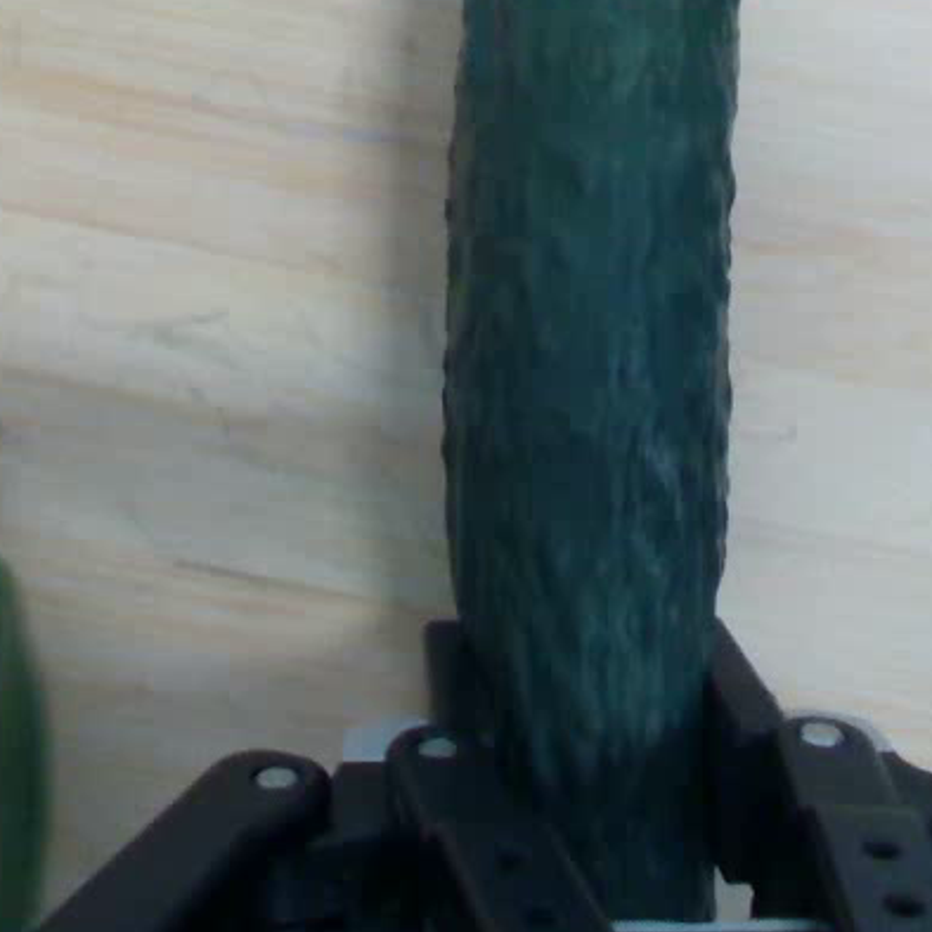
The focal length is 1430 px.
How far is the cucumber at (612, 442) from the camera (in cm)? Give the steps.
Physical size ≈ 3.3 cm
Endpoints: (443, 437), (727, 446)
Size in pixels = √((727 - 443)² + (446 - 437)²) = 284 px
Depth = focal length × physical size / size in pixels = 1430 × 3.3 / 284 = 16.6 cm
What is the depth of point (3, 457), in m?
0.20
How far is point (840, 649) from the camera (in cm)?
20.2
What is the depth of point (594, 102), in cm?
15.9
